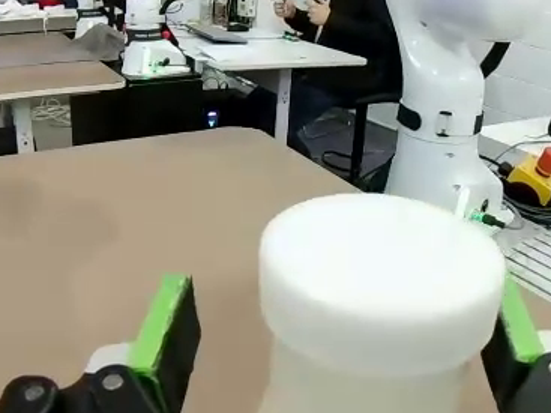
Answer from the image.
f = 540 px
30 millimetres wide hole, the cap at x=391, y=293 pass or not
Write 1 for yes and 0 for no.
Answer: 0
